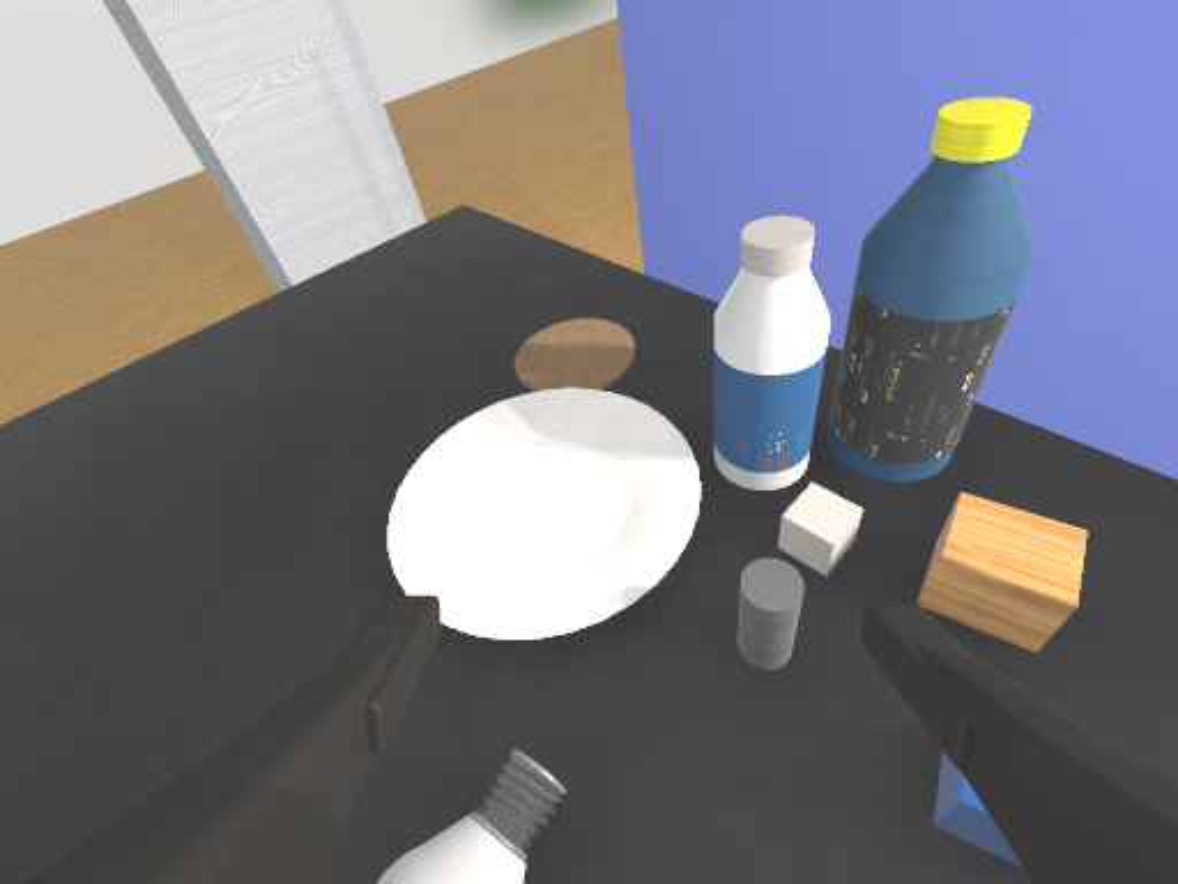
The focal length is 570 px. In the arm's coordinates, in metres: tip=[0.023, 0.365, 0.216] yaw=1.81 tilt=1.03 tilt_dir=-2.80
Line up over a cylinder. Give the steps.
Cylinder: at (769, 613)
Where the gripper would land, going straight down: (684, 820)
Gap right in the image: about 0.040 m
Gap up in the image: about 0.057 m
Image right, in the arm's axes = (cos(yaw), sin(yaw)) = (cos(1.81), sin(1.81)) = (-0.237, 0.972)
Image up, in the arm's axes = (-sin(yaw), cos(yaw)) = (-0.972, -0.237)
Move = gap right * image right + gap up * image up = 0.040 * (-0.237, 0.972) + 0.057 * (-0.972, -0.237) = (-0.065, 0.025) m
Goal = tip + move = (0.023, 0.365) + (-0.065, 0.025) = (-0.042, 0.390) m
Distance to move = sqrt((-0.065)^2 + 0.025^2) = 0.070 m
Already lined up (within 0.02 m)? 0.070 >= 0.02, so no
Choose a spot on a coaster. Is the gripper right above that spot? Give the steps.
Coaster: at (576, 355)
Where the gripper would land, going straight down: (684, 820)
Gap right in the image: about -0.055 m
Gap up in the image: about 0.304 m
Image right, in the arm's axes = (cos(yaw), sin(yaw)) = (cos(1.81), sin(1.81)) = (-0.237, 0.972)
Image up, in the arm's axes = (-sin(yaw), cos(yaw)) = (-0.972, -0.237)
Move = gap right * image right + gap up * image up = -0.055 * (-0.237, 0.972) + 0.304 * (-0.972, -0.237) = (-0.282, -0.126) m
Goal = tip + move = (0.023, 0.365) + (-0.282, -0.126) = (-0.259, 0.239) m
Distance to move = sqrt((-0.282)^2 + (-0.126)^2) = 0.309 m
Lined up (within 0.02 m)? 0.309 >= 0.02, so no
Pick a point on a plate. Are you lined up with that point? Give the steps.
Plate: at (544, 514)
Where the gripper would land, going straight down: (684, 820)
Gap right in the image: about -0.067 m
Gap up in the image: about 0.151 m
Image right, in the arm's axes = (cos(yaw), sin(yaw)) = (cos(1.81), sin(1.81)) = (-0.237, 0.972)
Image up, in the arm's axes = (-sin(yaw), cos(yaw)) = (-0.972, -0.237)
Move = gap right * image right + gap up * image up = -0.067 * (-0.237, 0.972) + 0.151 * (-0.972, -0.237) = (-0.131, -0.101) m
Goal = tip + move = (0.023, 0.365) + (-0.131, -0.101) = (-0.108, 0.264) m
Distance to move = sqrt((-0.131)^2 + (-0.101)^2) = 0.165 m
Lined up (within 0.02 m)? 0.165 >= 0.02, so no
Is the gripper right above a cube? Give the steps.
Cube: at (820, 528)
Where the gripper would land, going straight down: (684, 820)
Gap right in the image: about 0.076 m
Gap up in the image: about 0.112 m
Image right, in the arm's axes = (cos(yaw), sin(yaw)) = (cos(1.81), sin(1.81)) = (-0.237, 0.972)
Image up, in the arm's axes = (-sin(yaw), cos(yaw)) = (-0.972, -0.237)
Move = gap right * image right + gap up * image up = 0.076 * (-0.237, 0.972) + 0.112 * (-0.972, -0.237) = (-0.127, 0.047) m
Goal = tip + move = (0.023, 0.365) + (-0.127, 0.047) = (-0.104, 0.412) m
Distance to move = sqrt((-0.127)^2 + 0.047^2) = 0.135 m
Lined up (within 0.02 m)? 0.135 >= 0.02, so no
